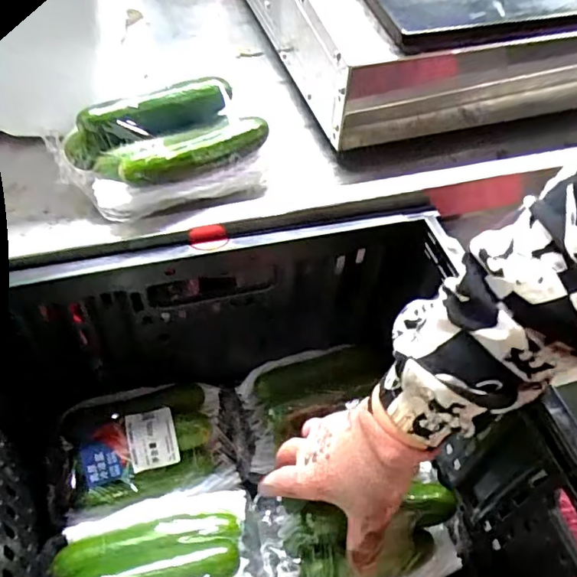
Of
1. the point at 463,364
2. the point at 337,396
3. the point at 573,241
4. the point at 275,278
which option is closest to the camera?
the point at 573,241

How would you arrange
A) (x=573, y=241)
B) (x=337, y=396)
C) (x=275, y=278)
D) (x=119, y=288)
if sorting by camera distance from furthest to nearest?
(x=337, y=396) → (x=275, y=278) → (x=119, y=288) → (x=573, y=241)

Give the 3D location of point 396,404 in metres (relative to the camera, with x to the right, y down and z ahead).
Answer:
(0.070, 0.075, 0.346)

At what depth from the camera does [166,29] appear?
673 mm

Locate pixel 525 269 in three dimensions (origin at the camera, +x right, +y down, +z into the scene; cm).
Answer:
(13.4, -1.1, 30.0)

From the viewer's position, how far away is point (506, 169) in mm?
475

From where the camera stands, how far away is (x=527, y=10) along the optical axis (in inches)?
18.04

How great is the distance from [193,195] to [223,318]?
12.3 centimetres

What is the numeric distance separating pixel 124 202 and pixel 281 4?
29.6cm

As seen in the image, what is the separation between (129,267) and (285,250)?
0.125 m

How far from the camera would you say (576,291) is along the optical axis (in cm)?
28.3

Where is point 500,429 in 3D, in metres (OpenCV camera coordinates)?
(0.126, 0.084, 0.316)

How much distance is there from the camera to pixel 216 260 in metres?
0.426

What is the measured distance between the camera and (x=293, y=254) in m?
0.448

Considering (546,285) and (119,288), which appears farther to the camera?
(119,288)

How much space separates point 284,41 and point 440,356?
0.413m

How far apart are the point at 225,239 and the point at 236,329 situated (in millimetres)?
115

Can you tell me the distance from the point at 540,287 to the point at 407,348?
92 mm

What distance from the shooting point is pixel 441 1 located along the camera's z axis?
17.94 inches

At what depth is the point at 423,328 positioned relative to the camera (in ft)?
1.124

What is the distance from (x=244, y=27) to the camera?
2.203 ft

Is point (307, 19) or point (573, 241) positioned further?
point (307, 19)

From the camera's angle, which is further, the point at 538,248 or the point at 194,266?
the point at 194,266
